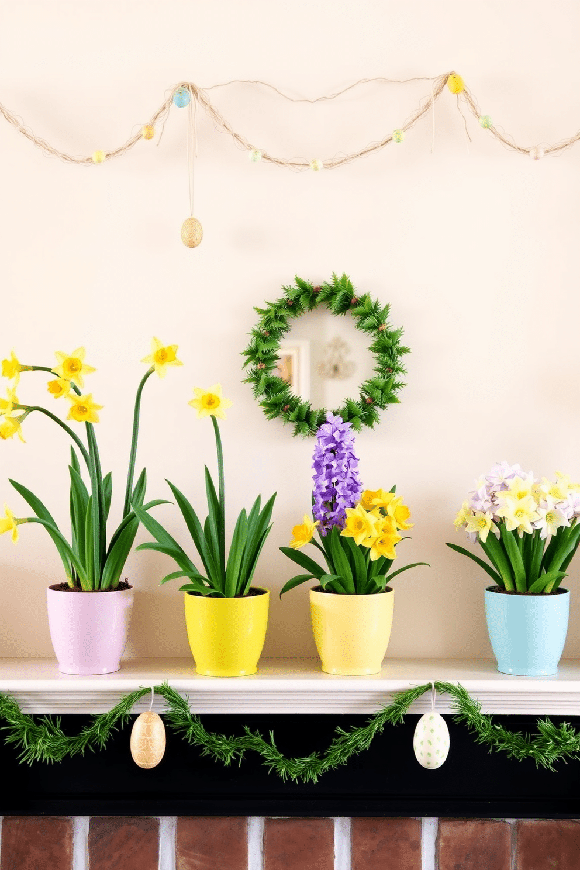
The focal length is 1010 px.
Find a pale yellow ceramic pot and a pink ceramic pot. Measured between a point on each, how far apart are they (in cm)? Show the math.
Pale yellow ceramic pot: pixel (351, 630), depth ≈ 144.3 cm
Pink ceramic pot: pixel (89, 628), depth ≈ 144.8 cm
Difference in the image plane ≈ 37.6 cm
Depth difference = 144.8 - 144.3 = 0.5 cm
Straight-line distance = √(difference in the image plane² + depth difference²) = √(37.6² + 0.5²) = 37.6 cm
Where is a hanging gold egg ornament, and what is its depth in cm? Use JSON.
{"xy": [148, 739], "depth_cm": 139.0}
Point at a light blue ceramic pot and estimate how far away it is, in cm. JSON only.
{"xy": [527, 631], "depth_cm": 145.4}
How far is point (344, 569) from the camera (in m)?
1.454
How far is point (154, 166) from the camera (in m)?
1.600
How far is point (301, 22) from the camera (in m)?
1.597
